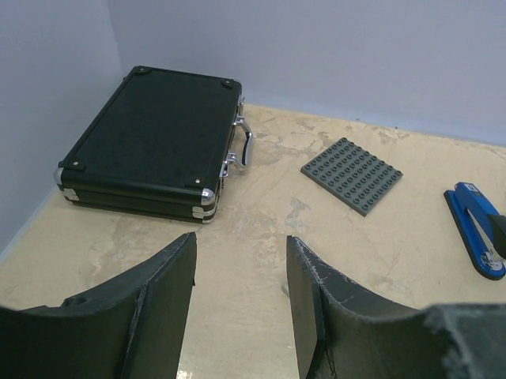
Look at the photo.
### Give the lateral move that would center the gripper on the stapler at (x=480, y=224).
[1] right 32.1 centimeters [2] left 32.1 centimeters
1

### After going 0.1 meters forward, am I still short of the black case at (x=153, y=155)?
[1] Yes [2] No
1

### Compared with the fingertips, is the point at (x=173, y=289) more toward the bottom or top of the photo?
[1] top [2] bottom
2

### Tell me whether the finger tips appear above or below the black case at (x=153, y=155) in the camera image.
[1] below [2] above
1

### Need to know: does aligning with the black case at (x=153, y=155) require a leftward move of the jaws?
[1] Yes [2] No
1

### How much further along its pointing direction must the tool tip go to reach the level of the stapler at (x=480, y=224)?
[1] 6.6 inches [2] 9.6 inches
1

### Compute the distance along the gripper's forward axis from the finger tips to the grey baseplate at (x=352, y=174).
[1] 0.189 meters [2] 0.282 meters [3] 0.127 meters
2

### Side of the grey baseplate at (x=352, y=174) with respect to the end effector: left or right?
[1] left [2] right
2

